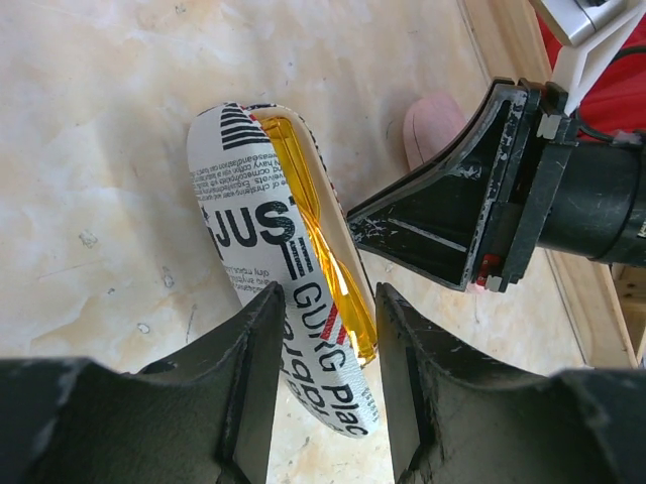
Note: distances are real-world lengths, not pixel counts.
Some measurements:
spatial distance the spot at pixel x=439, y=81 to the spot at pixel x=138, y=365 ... 30cm
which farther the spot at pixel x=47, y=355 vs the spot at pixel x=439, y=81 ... The spot at pixel x=439, y=81
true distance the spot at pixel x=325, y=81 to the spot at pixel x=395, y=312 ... 19cm
